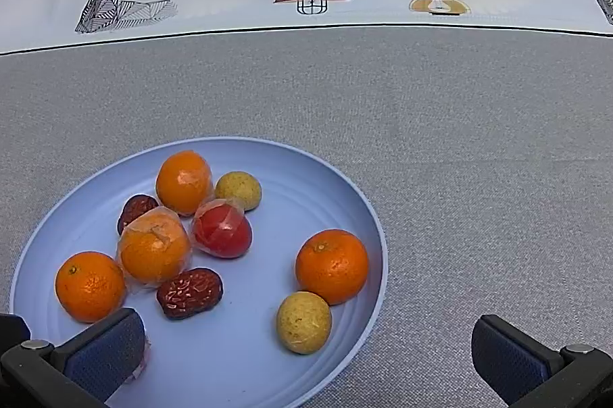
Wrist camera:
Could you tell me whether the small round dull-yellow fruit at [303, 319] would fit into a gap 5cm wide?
Yes.
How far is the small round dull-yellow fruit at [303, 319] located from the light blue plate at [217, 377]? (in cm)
5.0cm.
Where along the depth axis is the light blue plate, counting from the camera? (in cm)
22.4cm.
